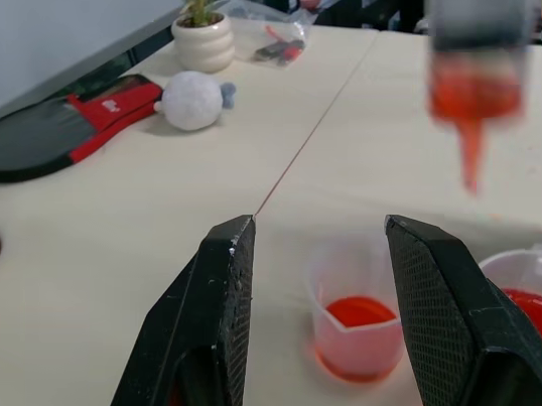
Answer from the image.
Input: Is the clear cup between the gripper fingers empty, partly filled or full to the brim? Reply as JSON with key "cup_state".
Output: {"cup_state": "partly filled"}
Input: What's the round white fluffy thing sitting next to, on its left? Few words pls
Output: a black and red case
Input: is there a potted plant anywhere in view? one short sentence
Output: Yes, there's a plant in a white pot at the back of the table.
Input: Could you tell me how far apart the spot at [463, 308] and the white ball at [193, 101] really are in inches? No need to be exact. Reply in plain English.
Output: approx 19 in
